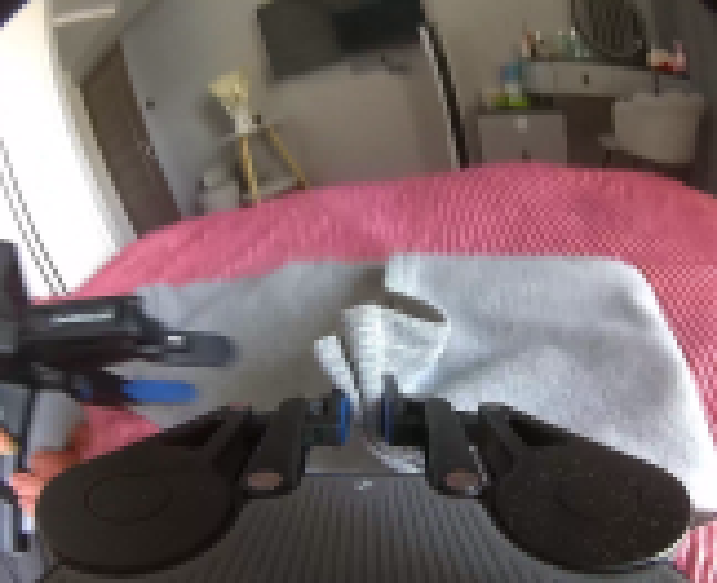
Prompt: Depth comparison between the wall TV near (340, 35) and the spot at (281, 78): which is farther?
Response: the spot at (281, 78)

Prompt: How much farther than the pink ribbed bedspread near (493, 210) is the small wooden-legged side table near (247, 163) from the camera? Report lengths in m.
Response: 1.54 metres

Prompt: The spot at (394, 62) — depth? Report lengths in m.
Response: 1.56 metres

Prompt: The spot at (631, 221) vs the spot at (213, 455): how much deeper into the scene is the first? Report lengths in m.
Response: 0.29 metres

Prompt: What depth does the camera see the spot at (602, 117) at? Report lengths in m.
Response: 1.02 metres

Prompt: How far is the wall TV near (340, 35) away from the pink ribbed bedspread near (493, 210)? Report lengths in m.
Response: 1.80 metres

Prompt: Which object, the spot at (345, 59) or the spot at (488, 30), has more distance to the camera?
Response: the spot at (345, 59)

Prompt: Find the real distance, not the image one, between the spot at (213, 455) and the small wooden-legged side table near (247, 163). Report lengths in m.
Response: 2.29 metres

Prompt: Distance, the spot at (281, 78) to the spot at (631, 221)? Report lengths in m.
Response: 2.17 metres

